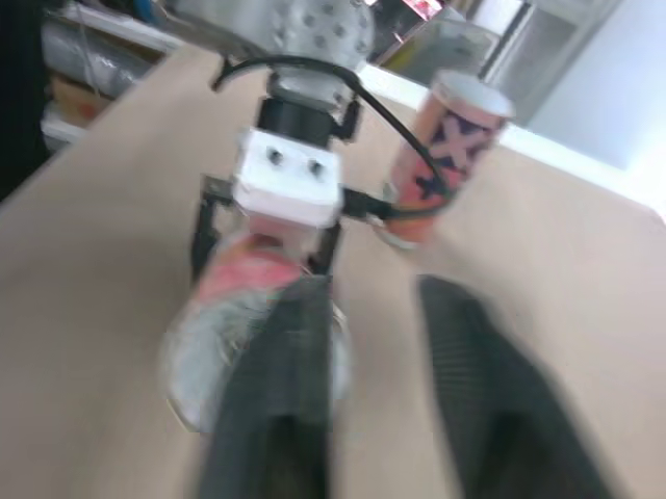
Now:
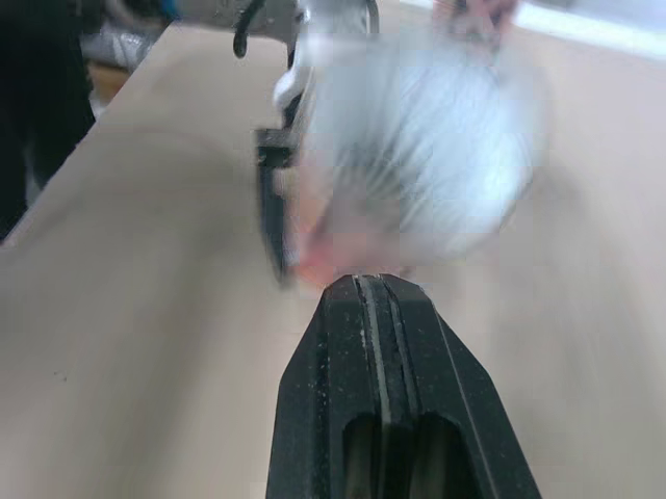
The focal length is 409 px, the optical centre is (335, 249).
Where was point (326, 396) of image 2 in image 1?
on the gripper
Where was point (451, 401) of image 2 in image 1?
on the gripper
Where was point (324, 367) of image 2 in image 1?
on the gripper
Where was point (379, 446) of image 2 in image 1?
on the gripper
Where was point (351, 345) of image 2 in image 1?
on the gripper
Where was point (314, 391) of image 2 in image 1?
on the gripper
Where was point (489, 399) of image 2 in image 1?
on the gripper
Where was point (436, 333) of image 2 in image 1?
on the gripper
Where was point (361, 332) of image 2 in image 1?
on the gripper
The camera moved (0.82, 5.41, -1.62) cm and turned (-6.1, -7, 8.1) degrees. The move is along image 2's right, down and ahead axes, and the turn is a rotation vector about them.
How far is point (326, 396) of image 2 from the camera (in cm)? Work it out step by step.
Match in image 1: it moves with the camera, so can't triangulate
Depth ≈ 5.9 cm
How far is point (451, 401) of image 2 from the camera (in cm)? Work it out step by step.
Match in image 1: it moves with the camera, so can't triangulate
Depth ≈ 5.9 cm
